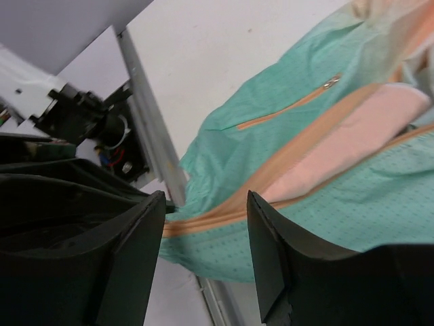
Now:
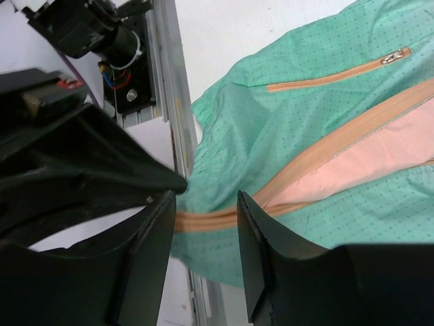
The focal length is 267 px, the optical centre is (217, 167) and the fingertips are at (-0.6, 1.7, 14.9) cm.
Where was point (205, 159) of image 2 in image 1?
[194, 191]
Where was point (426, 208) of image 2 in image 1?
[395, 186]
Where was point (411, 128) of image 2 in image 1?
[361, 122]
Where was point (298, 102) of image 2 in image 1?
[266, 129]
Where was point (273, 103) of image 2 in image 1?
[245, 136]
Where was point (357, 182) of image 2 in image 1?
[331, 173]
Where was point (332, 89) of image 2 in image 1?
[290, 112]
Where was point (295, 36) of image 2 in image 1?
[250, 84]
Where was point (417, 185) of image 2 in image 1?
[380, 171]
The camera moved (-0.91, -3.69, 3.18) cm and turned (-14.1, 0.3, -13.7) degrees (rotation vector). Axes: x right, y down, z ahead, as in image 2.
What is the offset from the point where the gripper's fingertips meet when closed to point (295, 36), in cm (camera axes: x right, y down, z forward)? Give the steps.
In image 1: (250, 84)
Lens distortion: small, but the shift is too small to rely on once the turn is undone
Depth by eye ≈ 32.2 cm
Right of the camera ≈ 9.6 cm
Down from the camera ≈ -16.0 cm
Offset = (right, down, depth) - fingertips = (9.6, -16.0, 32.2) - (-0.6, 1.7, 14.9) = (10.2, -17.7, 17.3) cm
Between the fingers? no
